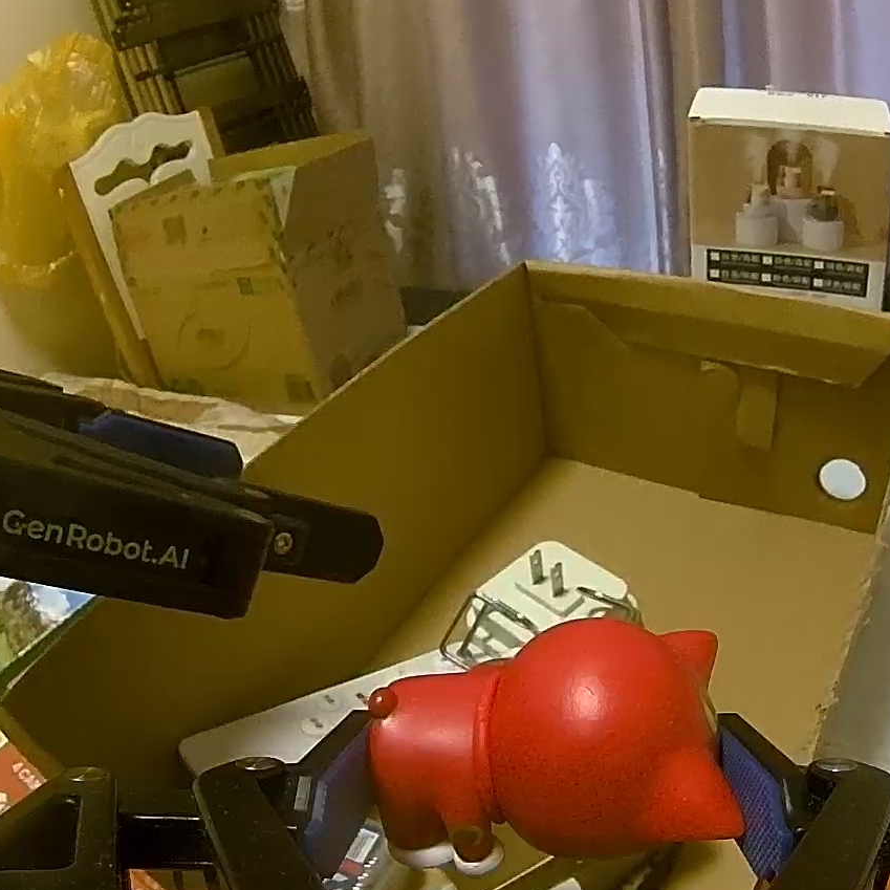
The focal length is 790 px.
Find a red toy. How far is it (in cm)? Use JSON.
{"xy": [585, 739], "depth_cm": 11.2}
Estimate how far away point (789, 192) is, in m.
0.444
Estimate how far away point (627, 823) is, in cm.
11.3
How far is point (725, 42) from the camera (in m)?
1.156
